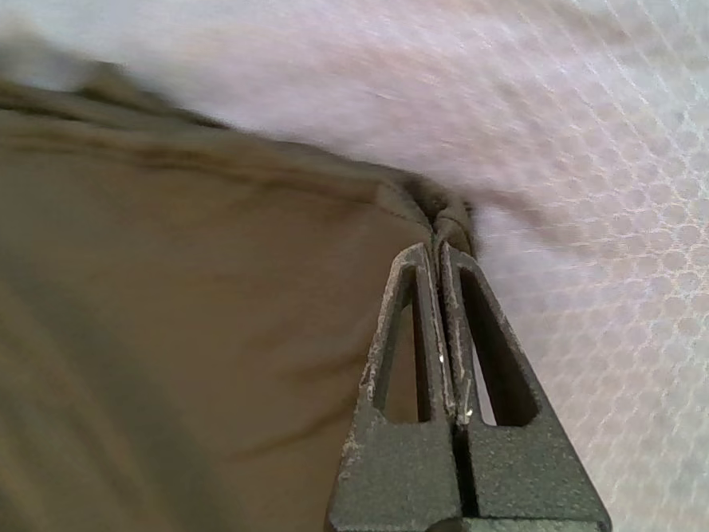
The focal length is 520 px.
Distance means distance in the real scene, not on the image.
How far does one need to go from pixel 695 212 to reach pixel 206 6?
19.2 cm

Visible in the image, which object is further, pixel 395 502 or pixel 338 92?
pixel 338 92

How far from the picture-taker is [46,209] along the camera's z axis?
22.6 centimetres

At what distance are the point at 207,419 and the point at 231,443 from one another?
0.045 ft

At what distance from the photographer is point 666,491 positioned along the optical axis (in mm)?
161

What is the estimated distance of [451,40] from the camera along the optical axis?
6.90 inches

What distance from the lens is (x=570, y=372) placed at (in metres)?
0.172

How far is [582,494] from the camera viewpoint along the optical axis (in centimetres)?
6.7

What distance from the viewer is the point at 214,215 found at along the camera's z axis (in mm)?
198

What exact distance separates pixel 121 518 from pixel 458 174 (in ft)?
0.650

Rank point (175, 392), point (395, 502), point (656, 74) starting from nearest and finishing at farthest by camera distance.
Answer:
point (395, 502)
point (656, 74)
point (175, 392)

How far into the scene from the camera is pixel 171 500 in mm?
213

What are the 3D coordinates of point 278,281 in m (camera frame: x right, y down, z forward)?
(-0.027, 0.006, 0.192)

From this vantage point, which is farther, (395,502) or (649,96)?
(649,96)

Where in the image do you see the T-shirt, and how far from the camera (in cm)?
[120, 292], 21.6 cm

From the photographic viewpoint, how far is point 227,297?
7.88 inches

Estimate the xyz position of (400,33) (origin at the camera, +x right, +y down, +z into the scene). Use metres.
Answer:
(0.017, -0.083, 0.181)

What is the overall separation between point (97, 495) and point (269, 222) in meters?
0.143
